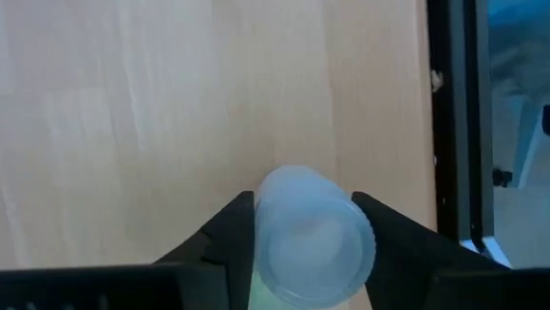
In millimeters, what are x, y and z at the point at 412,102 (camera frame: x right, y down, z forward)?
(64, -25, 142)

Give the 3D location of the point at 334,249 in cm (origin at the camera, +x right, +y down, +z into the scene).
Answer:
(1.6, 2.5, 8.0)

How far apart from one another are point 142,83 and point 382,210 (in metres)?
0.105

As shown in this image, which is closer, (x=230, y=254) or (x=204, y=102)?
(x=230, y=254)

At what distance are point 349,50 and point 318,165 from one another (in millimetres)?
53

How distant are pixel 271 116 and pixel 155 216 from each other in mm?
66

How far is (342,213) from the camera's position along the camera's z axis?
0.261 feet

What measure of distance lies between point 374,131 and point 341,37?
0.045 metres

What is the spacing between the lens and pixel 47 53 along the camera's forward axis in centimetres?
12.2

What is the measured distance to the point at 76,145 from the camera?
127 mm

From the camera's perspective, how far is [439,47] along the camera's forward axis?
14.4 centimetres

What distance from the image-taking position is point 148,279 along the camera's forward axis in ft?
0.120

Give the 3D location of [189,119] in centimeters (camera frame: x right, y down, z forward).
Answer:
(-3.6, -1.5, 13.1)

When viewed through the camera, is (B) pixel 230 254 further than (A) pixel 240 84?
No

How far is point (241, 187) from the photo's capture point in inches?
5.35

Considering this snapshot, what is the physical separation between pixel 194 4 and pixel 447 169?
5.46 inches

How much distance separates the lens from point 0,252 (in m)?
0.127

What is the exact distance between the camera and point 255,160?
0.135 metres

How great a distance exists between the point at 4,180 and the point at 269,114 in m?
0.112

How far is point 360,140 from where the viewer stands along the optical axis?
14.1 centimetres
